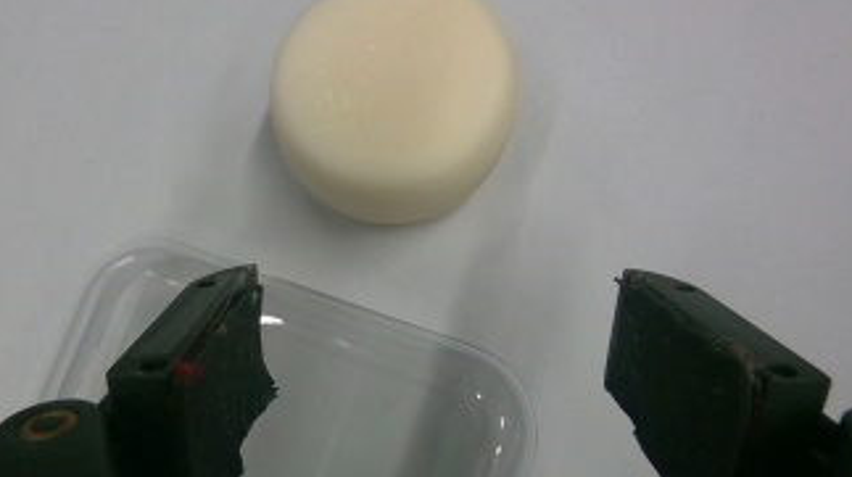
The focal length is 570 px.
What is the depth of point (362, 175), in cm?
14.1
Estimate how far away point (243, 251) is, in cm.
17.9
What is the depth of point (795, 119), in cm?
16.6
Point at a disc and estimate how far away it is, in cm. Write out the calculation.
Pixel: (394, 96)
Edge pixels: (270, 100), (515, 100)
Size in pixels = 515 − 270 = 245 px
True size ≈ 6.3 cm
Distance from the camera = focal length × true size / size in pixels = 570 × 6.3 / 245 = 14.7 cm
